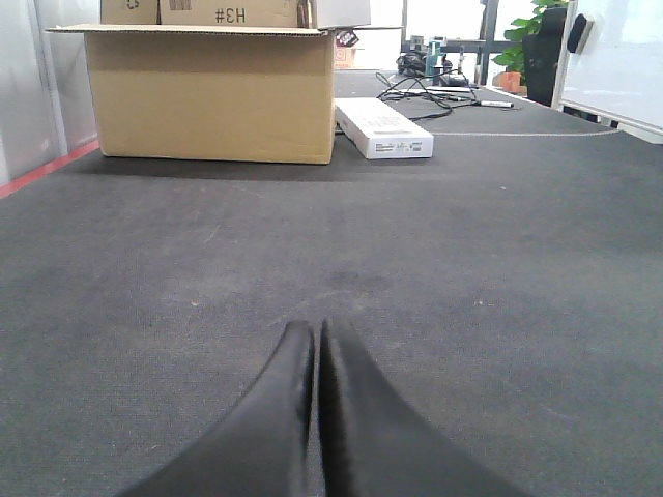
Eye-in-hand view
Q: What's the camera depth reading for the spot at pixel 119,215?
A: 0.726 m
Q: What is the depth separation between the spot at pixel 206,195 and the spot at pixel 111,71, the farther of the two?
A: 0.136 m
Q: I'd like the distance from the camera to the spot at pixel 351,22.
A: 0.849 m
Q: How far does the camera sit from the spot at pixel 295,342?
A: 0.102 m
